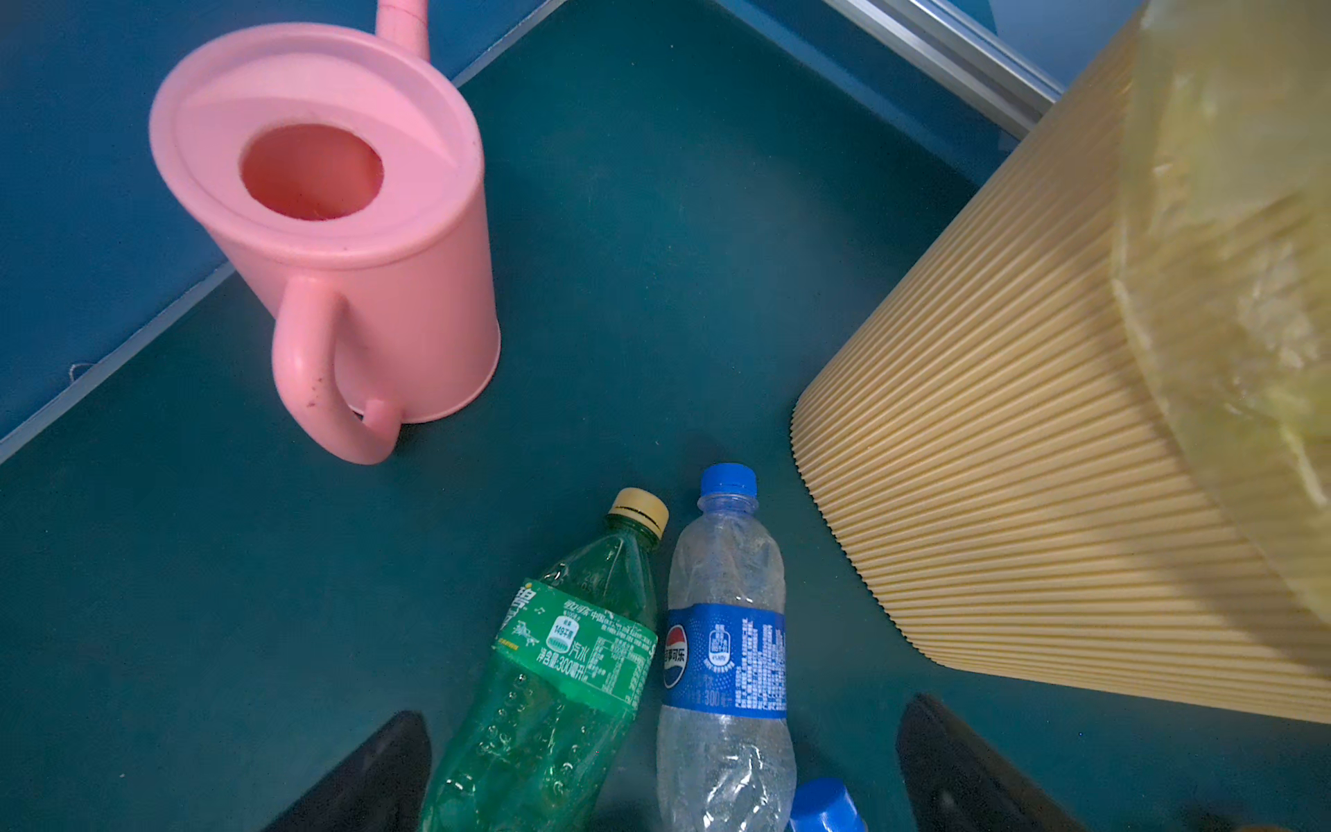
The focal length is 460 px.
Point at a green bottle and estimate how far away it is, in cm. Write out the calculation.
Location: (524, 767)
Edge pixels: (494, 643), (636, 708)
Size in pixels = √((636 − 494)² + (708 − 643)²) = 156 px
Physical size ≈ 6.4 cm
Depth = focal length × physical size / size in pixels = 460 × 6.4 / 156 = 18.9 cm
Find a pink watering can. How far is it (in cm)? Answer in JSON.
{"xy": [316, 140], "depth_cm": 15.5}
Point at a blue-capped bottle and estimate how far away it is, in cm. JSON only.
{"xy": [723, 735], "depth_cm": 18.9}
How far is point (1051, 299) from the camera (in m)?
0.142
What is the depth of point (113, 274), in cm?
23.3
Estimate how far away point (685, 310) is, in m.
0.309
